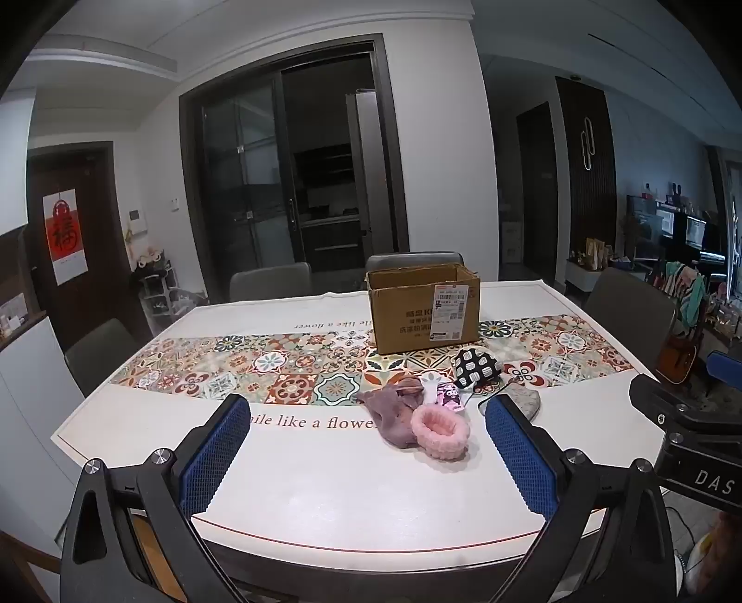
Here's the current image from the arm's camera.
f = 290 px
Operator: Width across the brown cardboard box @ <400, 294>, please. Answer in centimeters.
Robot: 22.6
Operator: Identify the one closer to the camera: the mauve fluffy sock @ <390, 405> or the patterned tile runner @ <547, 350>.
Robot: mauve fluffy sock
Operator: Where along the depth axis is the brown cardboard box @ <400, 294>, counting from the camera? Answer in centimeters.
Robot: 55.2
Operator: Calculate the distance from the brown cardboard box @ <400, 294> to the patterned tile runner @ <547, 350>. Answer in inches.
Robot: 13.8
